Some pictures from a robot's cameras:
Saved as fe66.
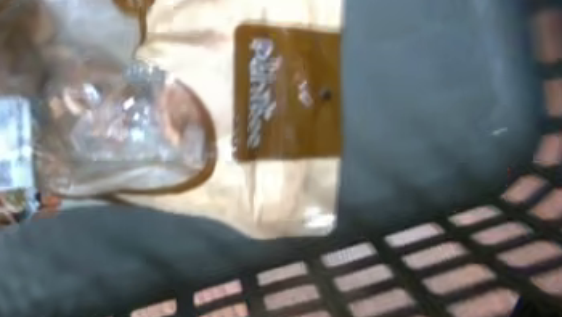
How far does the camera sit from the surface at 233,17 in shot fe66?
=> About 0.268 metres
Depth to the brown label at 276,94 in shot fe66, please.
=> About 0.281 metres
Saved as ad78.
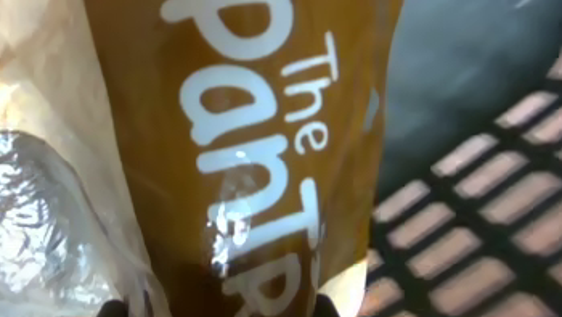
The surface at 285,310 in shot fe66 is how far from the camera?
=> About 0.252 metres
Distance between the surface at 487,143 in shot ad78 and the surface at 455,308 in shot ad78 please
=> About 0.084 metres
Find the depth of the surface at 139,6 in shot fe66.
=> About 0.255 metres
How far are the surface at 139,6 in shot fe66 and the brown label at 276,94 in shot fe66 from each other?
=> About 0.085 metres
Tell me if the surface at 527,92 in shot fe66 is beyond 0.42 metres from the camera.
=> Nope
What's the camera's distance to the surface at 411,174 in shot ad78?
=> About 0.263 metres
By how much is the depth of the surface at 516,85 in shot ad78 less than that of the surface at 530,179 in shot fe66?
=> 0.040 metres
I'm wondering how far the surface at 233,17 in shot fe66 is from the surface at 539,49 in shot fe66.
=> About 0.162 metres
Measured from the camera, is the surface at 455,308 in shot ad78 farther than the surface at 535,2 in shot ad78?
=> Nope
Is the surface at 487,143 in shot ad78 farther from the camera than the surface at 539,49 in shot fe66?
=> Nope
